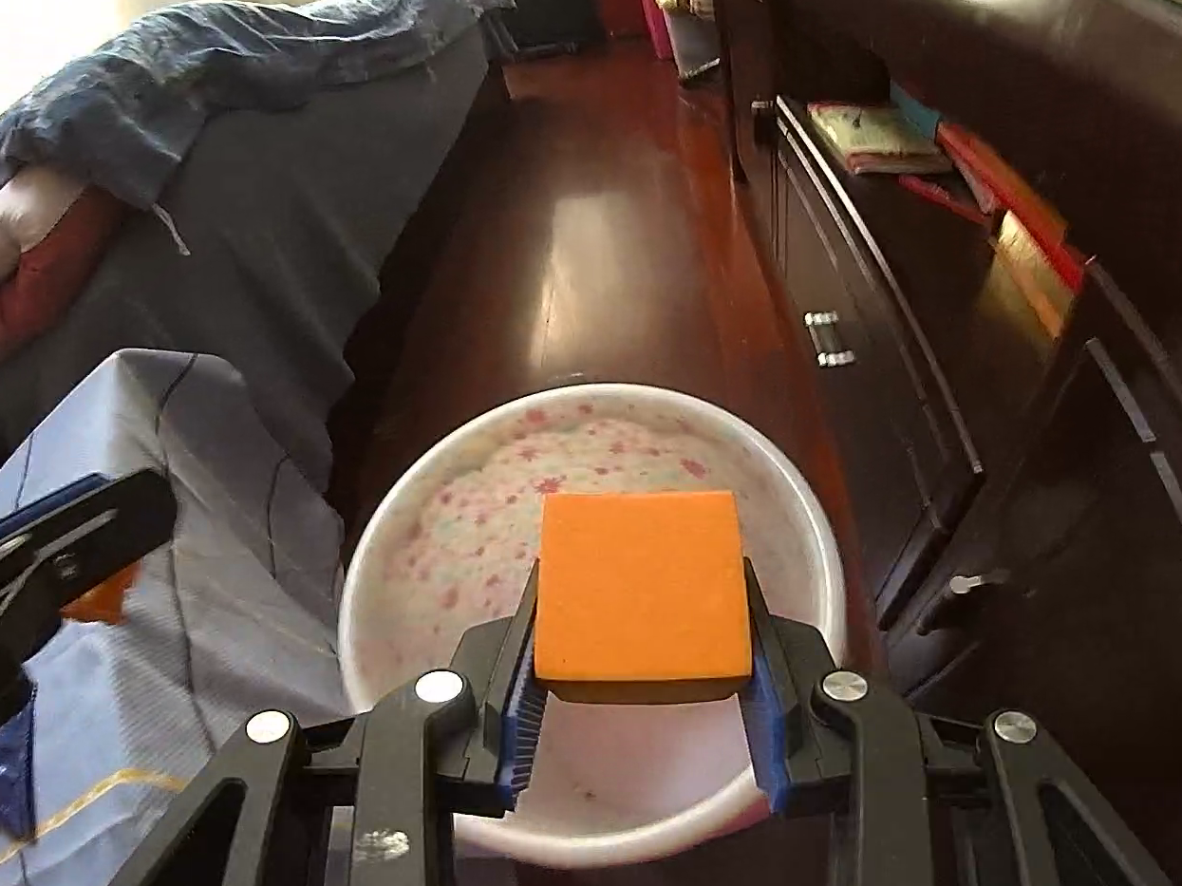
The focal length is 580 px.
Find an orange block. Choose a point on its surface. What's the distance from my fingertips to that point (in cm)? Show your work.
Where the fingertips would meet: pixel (643, 586), depth ~ 12.9 cm
Orange block: pixel (639, 577), depth ~ 9.6 cm
Forward = object depth - fingertip depth = 9.6 - 12.9 = -3.3 cm
Right of the fingertips ~ -0.1 cm
Down from the fingertips ~ -1.1 cm
Total distance = sqrt(forward**2 + right**2 + down**2) = sqrt((-3.3)**2 + (-0.1)**2 + (-1.1)**2) = 3.5 cm
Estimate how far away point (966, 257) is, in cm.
42.7
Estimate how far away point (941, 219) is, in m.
0.46
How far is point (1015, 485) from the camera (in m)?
0.25
